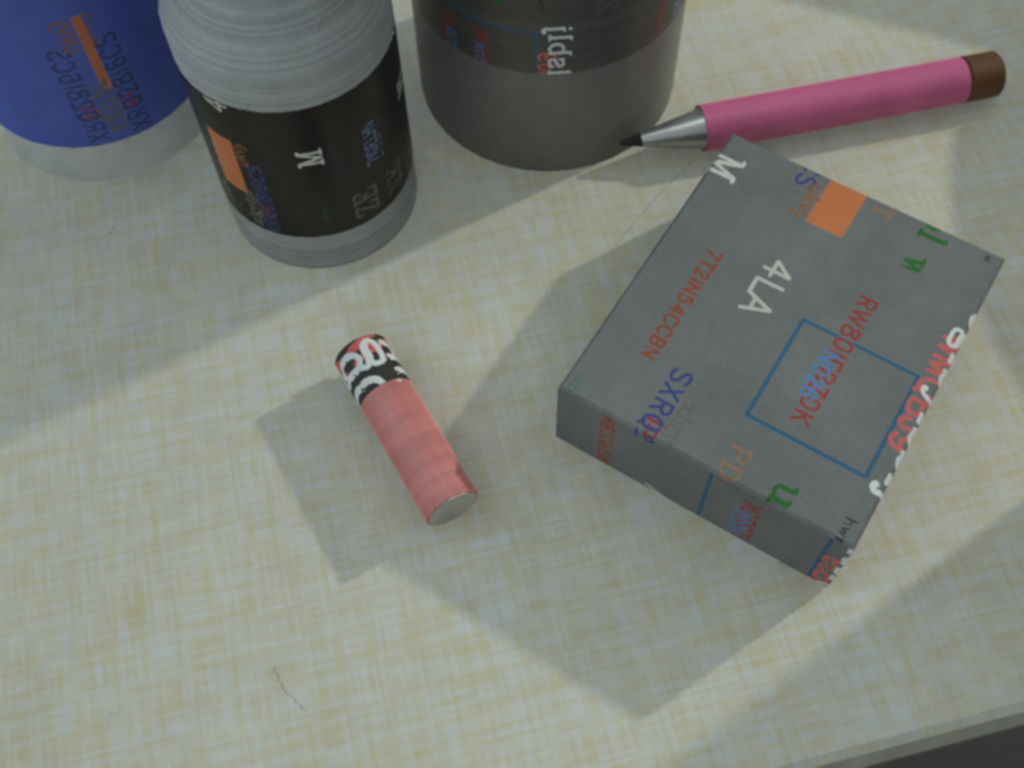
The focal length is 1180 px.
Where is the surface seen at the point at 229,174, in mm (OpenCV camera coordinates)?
(-71, -53, 298)

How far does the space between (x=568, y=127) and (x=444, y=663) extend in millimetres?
146

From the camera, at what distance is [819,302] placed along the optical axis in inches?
11.21

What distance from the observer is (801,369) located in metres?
0.276

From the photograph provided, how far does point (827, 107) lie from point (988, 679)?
160 mm

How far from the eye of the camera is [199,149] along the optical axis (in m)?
0.344

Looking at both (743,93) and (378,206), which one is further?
(743,93)

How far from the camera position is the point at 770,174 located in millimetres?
303

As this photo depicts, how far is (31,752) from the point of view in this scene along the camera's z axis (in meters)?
0.265

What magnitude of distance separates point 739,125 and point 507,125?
65 millimetres

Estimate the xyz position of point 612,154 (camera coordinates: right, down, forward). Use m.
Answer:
(0.029, -0.066, 0.339)

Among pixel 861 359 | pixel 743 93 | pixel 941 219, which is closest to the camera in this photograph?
pixel 861 359

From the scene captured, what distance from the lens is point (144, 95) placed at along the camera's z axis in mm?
319

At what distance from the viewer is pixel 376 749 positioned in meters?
0.264

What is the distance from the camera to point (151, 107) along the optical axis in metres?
0.324

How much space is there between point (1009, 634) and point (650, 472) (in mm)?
90

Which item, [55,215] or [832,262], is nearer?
[832,262]
